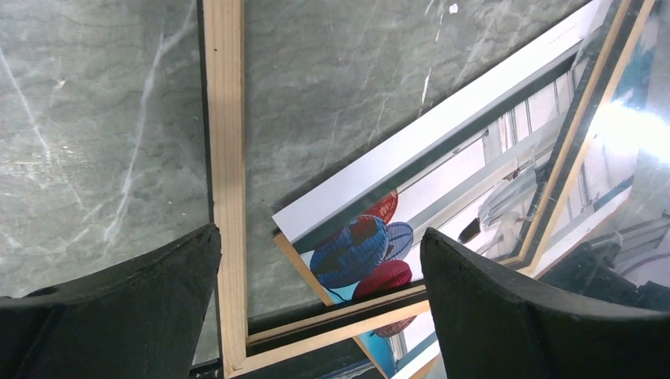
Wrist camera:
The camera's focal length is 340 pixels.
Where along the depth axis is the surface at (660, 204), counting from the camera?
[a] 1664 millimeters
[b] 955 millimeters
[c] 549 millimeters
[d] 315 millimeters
c
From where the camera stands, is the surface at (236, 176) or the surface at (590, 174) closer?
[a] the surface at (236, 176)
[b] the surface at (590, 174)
a
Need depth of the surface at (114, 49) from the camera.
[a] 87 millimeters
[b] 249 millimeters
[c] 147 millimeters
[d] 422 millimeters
c
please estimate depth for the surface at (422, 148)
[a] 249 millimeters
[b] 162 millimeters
a
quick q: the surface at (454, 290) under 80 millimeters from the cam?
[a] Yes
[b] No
b
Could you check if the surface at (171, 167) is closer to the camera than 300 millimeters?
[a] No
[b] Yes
b
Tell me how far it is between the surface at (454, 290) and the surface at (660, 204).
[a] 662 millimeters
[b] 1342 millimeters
a
